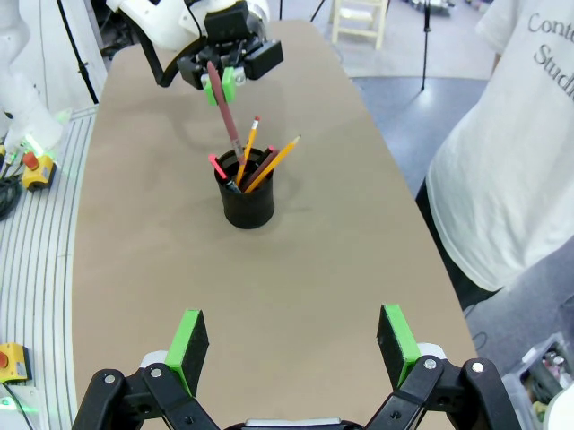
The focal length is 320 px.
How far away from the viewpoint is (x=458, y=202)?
1.919ft

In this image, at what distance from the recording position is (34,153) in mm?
716

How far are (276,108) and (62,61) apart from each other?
1689 mm

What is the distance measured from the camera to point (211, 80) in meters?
0.34

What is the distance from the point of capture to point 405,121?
203.2 centimetres

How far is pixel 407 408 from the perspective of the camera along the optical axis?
0.241ft

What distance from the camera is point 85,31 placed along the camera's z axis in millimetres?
1458

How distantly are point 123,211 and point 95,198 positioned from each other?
7.5 centimetres

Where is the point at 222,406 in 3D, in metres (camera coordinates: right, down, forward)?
(-0.084, 0.242, 0.377)

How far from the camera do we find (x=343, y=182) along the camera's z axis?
0.56m

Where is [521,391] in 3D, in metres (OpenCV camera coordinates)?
(1.024, 0.736, 1.014)

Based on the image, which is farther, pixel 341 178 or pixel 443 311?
pixel 341 178

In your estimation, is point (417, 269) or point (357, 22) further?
point (357, 22)

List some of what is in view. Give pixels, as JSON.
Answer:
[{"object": "pencil", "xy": [224, 109]}]

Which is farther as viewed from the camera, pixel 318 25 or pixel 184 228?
pixel 318 25

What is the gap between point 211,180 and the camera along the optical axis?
555mm

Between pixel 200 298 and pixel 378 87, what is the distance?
2232 mm

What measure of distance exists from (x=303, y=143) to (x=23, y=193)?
77.4cm
